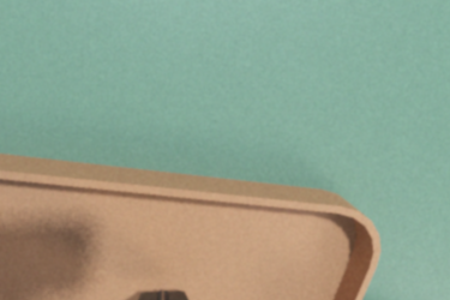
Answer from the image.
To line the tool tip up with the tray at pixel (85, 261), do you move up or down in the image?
Up
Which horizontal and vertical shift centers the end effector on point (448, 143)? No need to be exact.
0.10 meters right, 0.06 meters up
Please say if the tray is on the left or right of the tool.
Left
